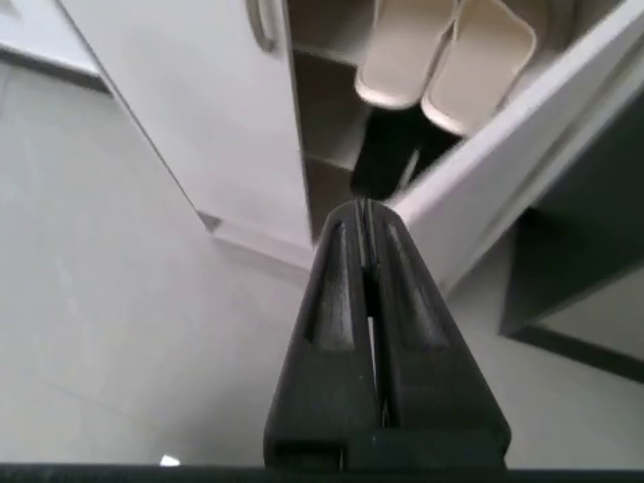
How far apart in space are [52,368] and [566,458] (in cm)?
116.0

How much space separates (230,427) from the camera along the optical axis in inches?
38.08

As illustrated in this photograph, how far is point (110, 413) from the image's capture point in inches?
39.22

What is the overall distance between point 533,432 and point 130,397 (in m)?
0.890

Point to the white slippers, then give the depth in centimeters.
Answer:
(442, 61), 47.9 centimeters

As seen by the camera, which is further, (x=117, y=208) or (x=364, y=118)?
(x=117, y=208)

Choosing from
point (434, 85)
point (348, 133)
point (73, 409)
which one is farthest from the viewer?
point (73, 409)

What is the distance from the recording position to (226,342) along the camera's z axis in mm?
1011

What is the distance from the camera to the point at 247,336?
1.010 metres

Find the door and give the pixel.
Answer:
(535, 121)

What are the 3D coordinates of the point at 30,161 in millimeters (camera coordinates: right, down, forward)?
(-807, -221, 1209)

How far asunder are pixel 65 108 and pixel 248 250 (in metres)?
0.700

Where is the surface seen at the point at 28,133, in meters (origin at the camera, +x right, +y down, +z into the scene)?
(-0.830, -0.307, 1.238)

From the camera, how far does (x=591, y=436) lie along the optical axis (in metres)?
0.902

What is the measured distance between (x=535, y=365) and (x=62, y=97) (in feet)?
4.667

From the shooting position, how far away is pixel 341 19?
55.7cm

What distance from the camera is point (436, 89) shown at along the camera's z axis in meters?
0.472

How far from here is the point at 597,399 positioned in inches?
36.36

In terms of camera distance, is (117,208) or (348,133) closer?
(348,133)
